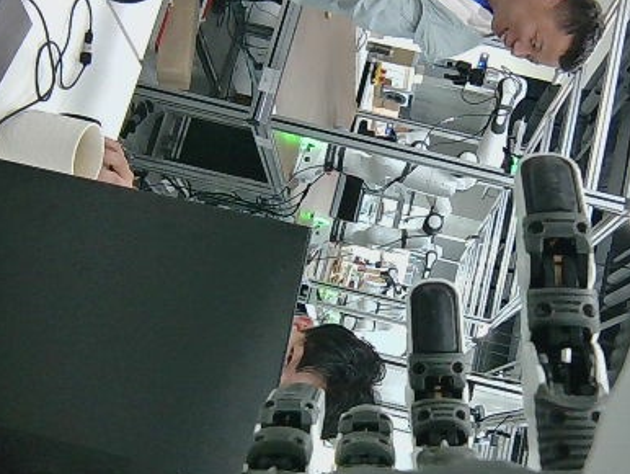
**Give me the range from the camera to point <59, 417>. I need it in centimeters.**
approx. 62.7 cm

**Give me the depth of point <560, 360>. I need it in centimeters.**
approx. 16.2 cm

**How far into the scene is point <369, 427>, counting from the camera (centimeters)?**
approx. 23.7 cm

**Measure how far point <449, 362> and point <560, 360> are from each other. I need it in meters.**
approx. 0.068 m

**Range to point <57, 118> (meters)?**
approx. 0.967 m

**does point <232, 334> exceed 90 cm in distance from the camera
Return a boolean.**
false

